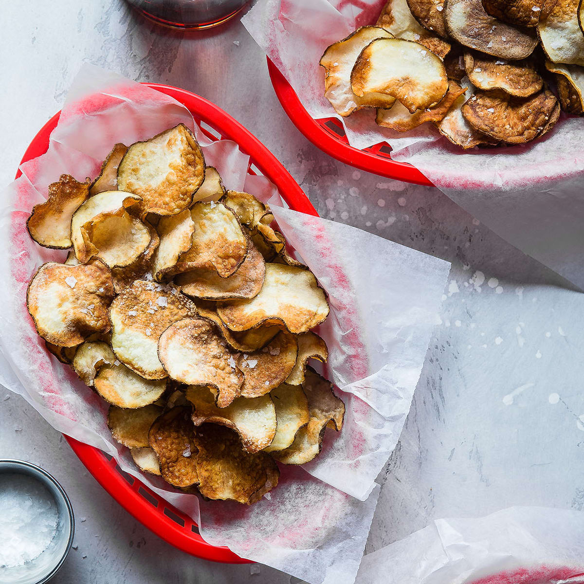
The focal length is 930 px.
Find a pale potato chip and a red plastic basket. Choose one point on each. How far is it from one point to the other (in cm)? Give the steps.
Pale potato chip: pixel (279, 301), depth ~ 40.5 cm
Red plastic basket: pixel (107, 465), depth ~ 40.8 cm
Difference in the image plane ~ 10.4 cm
Depth difference = 40.8 - 40.5 = 0.3 cm
Distance = sqrt(difference in the image plane**2 + depth difference**2) = sqrt(10.4**2 + 0.3**2) = 10.4 cm
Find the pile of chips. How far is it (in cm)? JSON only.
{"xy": [184, 319], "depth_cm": 39.9}
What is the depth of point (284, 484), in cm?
43.3
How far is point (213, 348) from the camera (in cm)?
39.9
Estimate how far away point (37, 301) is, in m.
0.39
